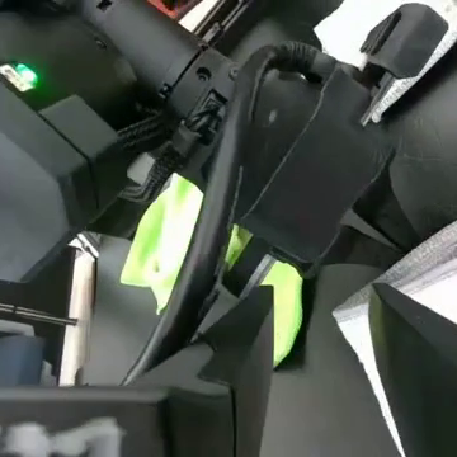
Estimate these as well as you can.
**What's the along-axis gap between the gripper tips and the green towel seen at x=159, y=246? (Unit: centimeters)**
Roughly 23.5 cm.

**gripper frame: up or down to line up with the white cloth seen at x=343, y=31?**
Up.

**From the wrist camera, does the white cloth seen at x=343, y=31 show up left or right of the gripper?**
Right.

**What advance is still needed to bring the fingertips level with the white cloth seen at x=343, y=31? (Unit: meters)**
Roughly 0.238 m.

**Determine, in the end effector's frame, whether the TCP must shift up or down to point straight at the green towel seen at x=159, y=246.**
Down.

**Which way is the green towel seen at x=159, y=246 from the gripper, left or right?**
Left.

